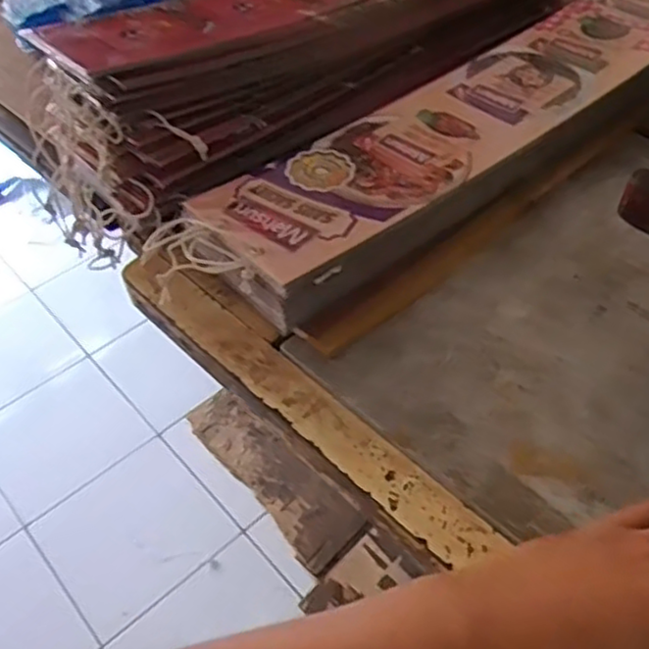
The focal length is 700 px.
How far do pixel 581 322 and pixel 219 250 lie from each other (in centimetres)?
26.2

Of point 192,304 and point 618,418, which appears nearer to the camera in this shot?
point 618,418

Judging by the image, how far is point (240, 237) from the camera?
494mm

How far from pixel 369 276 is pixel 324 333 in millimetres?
55

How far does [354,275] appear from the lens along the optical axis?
0.499 m

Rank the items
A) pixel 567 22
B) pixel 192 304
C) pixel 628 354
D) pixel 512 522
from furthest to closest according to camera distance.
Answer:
pixel 567 22 > pixel 192 304 > pixel 628 354 > pixel 512 522

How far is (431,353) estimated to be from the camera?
482 mm

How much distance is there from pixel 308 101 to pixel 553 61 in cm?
23.0

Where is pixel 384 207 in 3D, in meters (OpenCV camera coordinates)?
(0.044, -0.085, 0.509)

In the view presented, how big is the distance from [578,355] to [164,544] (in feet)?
4.312

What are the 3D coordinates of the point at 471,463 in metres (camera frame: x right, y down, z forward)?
(0.088, 0.083, 0.423)

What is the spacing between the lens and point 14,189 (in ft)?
7.046

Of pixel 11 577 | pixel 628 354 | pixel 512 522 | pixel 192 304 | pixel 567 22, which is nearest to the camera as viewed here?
pixel 512 522

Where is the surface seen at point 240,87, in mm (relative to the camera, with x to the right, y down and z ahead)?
(-69, -197, 582)

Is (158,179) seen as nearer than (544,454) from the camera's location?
No

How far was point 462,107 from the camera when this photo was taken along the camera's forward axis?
1.980 feet

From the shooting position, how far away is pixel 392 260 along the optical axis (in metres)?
0.517

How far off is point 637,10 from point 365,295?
1.438ft

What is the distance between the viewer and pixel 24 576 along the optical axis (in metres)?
1.476

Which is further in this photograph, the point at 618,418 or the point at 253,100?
the point at 253,100

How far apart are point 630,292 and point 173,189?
1.171ft

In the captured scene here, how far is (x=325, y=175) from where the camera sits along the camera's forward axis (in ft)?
1.776

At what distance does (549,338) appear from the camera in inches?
18.98
